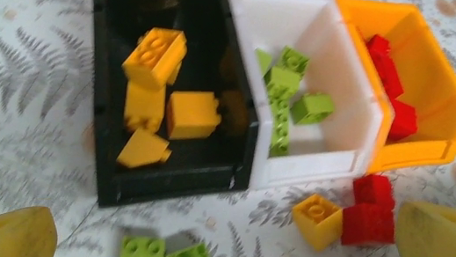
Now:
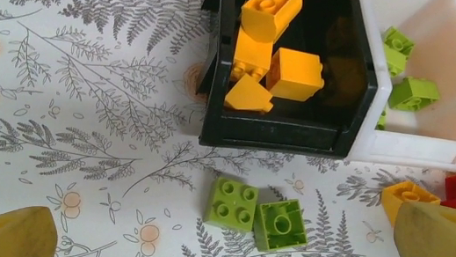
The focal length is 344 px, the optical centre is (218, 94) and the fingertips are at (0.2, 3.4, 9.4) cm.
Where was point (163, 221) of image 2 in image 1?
out of view
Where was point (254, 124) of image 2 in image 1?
[148, 180]
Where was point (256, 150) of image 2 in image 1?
[159, 200]
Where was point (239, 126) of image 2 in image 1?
[134, 184]
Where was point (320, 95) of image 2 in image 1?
[222, 128]
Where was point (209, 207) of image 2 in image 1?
out of view
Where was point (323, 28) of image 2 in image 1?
[217, 61]
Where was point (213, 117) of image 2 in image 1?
[104, 184]
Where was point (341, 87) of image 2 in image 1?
[235, 120]
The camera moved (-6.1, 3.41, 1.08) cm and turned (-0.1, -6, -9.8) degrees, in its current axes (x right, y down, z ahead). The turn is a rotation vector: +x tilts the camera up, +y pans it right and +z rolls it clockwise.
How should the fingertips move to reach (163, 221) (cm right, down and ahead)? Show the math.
Same point in image 1: out of view, so can't triangulate
Depth ≈ 24.3 cm
Right of the camera = (x - centre x) * depth / focal length = (163 - 218) * 24.3 / 344 = -3.9 cm
Down from the camera = (y - centre y) * depth / focal length = (221 - 94) * 24.3 / 344 = 9.0 cm
From the fingertips = (right, down, depth) - fingertips = (-3.9, 9.0, 24.3) - (0.2, 3.4, 9.4) = (-4.1, 5.6, 14.9) cm
Between the fingers? no
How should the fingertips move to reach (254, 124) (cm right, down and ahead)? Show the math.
Same point in image 1: (148, 180)
Lens distortion: small
Without the rotation = (148, 180) rotated by (0.1, 6, 9.8) degrees = (171, 168)
Shift in x = 171 - 254 = -83 px
Pixels from centre = 171 - 218 = -47 px
Depth = (focal length * move right - pixels from centre * move ahead) / shift = (344 * (-6.1) - (-47) * 1.08) / (-83) = (-2098.4 - (-50.76)) / (-83) = -2047.64 / (-83) = 24.7 cm
Right of the camera = (x - centre x) * depth / focal length = (254 - 218) * 24.7 / 344 = 2.6 cm
Down from the camera = (y - centre y) * depth / focal length = (124 - 94) * 24.7 / 344 = 2.2 cm
From the fingertips = (right, down, depth) - fingertips = (2.6, 2.2, 24.7) - (0.2, 3.4, 9.4) = (2.4, -1.2, 15.3) cm
Between the fingers? no
